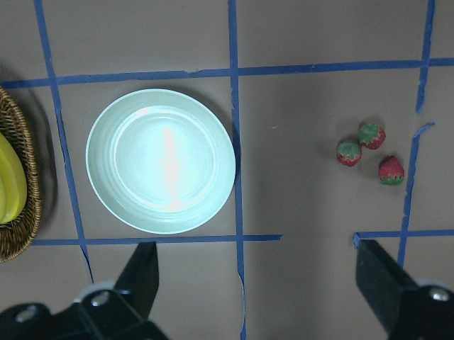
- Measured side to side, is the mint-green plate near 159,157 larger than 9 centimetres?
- yes
